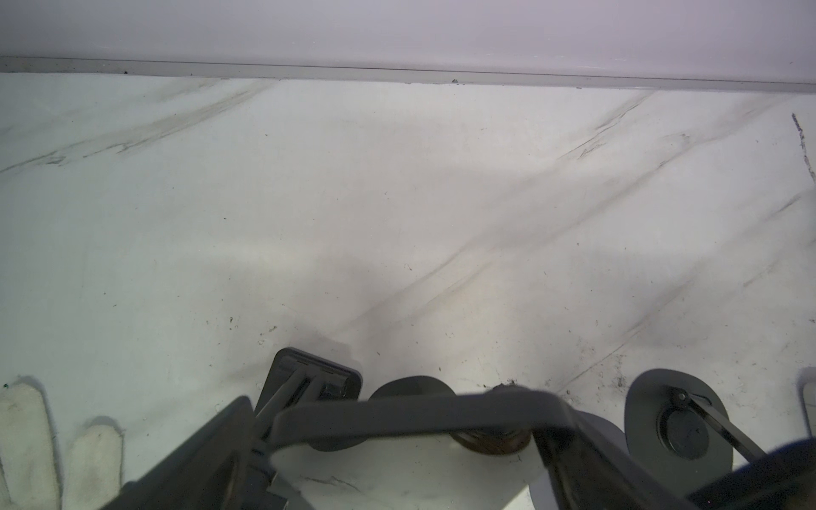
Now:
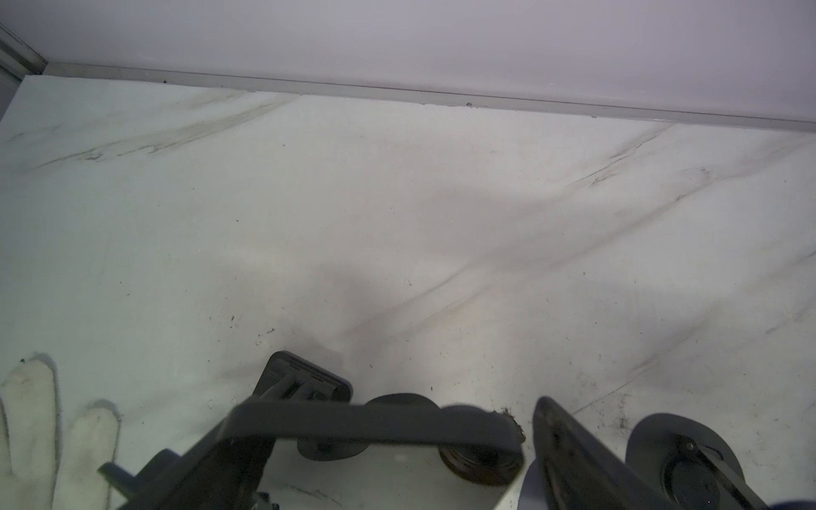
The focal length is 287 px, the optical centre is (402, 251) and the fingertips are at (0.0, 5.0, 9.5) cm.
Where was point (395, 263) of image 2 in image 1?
[394, 249]
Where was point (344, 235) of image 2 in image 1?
[340, 225]
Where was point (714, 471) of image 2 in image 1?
[704, 416]
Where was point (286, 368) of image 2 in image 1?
[294, 364]
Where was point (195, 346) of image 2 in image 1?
[195, 351]
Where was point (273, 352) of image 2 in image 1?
[278, 350]
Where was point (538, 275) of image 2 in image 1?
[535, 249]
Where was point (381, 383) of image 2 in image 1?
[390, 369]
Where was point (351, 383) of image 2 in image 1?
[360, 372]
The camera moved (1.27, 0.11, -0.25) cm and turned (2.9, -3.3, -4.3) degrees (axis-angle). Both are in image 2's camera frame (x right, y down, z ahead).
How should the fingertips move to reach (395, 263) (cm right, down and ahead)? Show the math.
In image 1: (394, 249)
Lens distortion: small
With the camera's turn undone = (394, 249) rotated by (-2.9, 3.3, 4.3) degrees = (410, 264)
Parallax in x = 410 − 395 = 15 px
Pixels from centre = 410 − 402 = 8 px
Depth = (focal length × move right − pixels from centre × move ahead) / parallax = (287 × 1.27 − 8 × (-0.25)) / 15 = (364.49 − (-2)) / 15 = 366.49 / 15 = 24.4 cm
Right of the camera = (x − centre x) × depth / focal length = (395 − 402) × 24.4 / 287 = -0.6 cm
Down from the camera = (y − centre y) × depth / focal length = (263 − 251) × 24.4 / 287 = 1.0 cm
From the fingertips = (right, down, depth) − fingertips = (-0.6, 1.0, 24.4) − (0.0, 5.0, 9.5) = (-0.6, -4.0, 14.9) cm
If I closed now, would that point be between the fingertips? no
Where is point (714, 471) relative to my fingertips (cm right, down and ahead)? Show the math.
In image 1: (704, 416)
Lens distortion: small
With the camera's turn undone = (704, 416) rotated by (-2.9, 3.3, 4.3) degrees = (737, 473)
Parallax in x = 737 − 714 = 23 px
Pixels from centre = 737 − 402 = 335 px
Depth = (focal length × move right − pixels from centre × move ahead) / parallax = (287 × 1.27 − 335 × (-0.25)) / 23 = (364.49 − (-83.75)) / 23 = 448.24 / 23 = 19.5 cm
Right of the camera ≈ 21.3 cm
Down from the camera ≈ 14.1 cm
From the fingertips = (right, down, depth) − fingertips = (21.3, 14.1, 19.5) − (0.0, 5.0, 9.5) = (21.3, 9.1, 10.0) cm
If I closed now, would that point be between the fingertips? no
